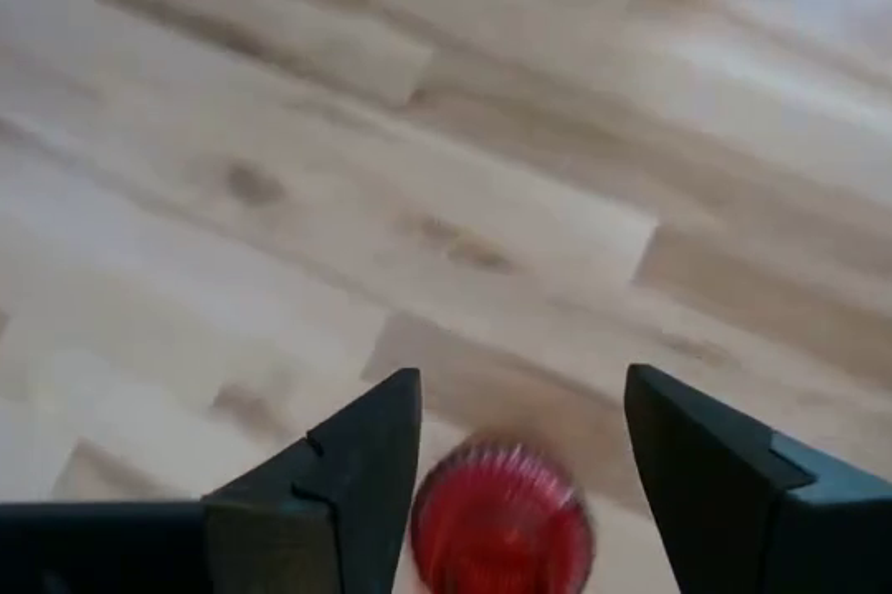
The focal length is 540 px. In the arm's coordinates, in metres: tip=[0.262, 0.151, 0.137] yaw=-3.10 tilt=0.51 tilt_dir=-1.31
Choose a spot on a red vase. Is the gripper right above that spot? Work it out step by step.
Red vase: at (502, 520)
Going straight down, the gripper lands at: (535, 379)
Error right in the picture: about -0.009 m
Error up in the picture: about -0.041 m
Picture right, in the arm's axes = (cos(yaw), sin(yaw)) = (cos(-3.10), sin(-3.10)) = (-0.999, -0.042)
Picture up, in the arm's axes = (-sin(yaw), cos(yaw)) = (0.042, -0.999)
Move = error right * picture right + error up * picture up = -0.009 * (-0.999, -0.042) + (-0.041) * (0.042, -0.999) = (0.007, 0.041) m
Target = tip + move = (0.262, 0.151) + (0.007, 0.041) = (0.269, 0.192) m
Length of the move = sqrt(0.007^2 + 0.041^2) = 0.042 m
Lined up (within 0.02 m)? 0.042 >= 0.02, so no
